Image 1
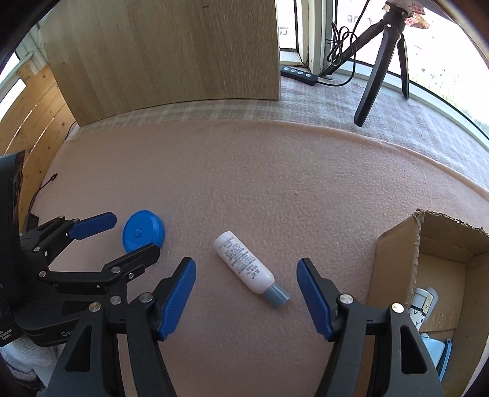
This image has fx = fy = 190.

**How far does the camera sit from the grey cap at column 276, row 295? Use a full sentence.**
In this image, the depth of the grey cap at column 276, row 295 is roughly 126 mm.

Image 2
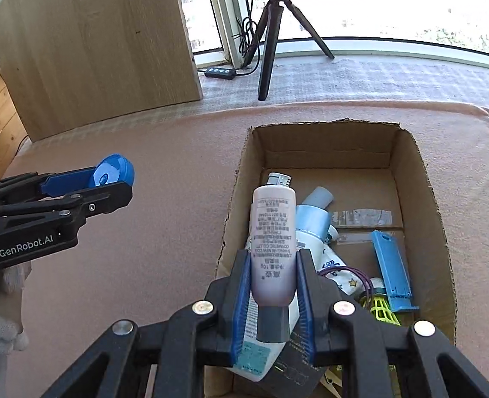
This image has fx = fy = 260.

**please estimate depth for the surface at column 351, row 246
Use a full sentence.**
The surface at column 351, row 246 appears at a camera distance of 236 mm.

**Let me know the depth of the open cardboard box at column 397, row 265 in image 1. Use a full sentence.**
The distance from the camera to the open cardboard box at column 397, row 265 in image 1 is 93 mm.

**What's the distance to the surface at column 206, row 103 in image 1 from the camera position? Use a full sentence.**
The surface at column 206, row 103 in image 1 has a depth from the camera of 250 mm.

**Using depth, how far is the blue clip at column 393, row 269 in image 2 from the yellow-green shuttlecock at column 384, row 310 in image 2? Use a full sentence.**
As the crow flies, the blue clip at column 393, row 269 in image 2 to the yellow-green shuttlecock at column 384, row 310 in image 2 is 42 mm.

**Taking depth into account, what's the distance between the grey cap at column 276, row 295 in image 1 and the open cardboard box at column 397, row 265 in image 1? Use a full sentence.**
A string stretched from the grey cap at column 276, row 295 in image 1 to the open cardboard box at column 397, row 265 in image 1 would measure 90 mm.

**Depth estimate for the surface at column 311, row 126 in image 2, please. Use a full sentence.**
The surface at column 311, row 126 in image 2 appears at a camera distance of 258 mm.

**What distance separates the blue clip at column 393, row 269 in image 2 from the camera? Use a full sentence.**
The camera is separated from the blue clip at column 393, row 269 in image 2 by 192 mm.

